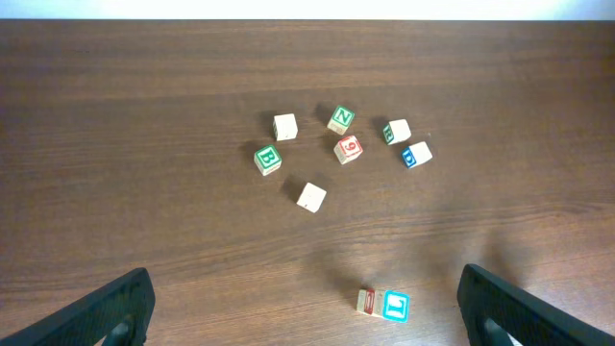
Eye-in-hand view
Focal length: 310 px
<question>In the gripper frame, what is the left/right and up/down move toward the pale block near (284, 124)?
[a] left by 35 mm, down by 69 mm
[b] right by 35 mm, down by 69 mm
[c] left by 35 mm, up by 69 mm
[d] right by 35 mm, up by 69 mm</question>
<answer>[a]</answer>
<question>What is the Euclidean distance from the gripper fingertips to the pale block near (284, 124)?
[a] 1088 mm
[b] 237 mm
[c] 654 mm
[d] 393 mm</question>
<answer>[d]</answer>
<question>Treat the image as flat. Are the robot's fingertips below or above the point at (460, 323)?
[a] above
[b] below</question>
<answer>[a]</answer>
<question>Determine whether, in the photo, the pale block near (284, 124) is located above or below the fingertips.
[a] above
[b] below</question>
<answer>[a]</answer>
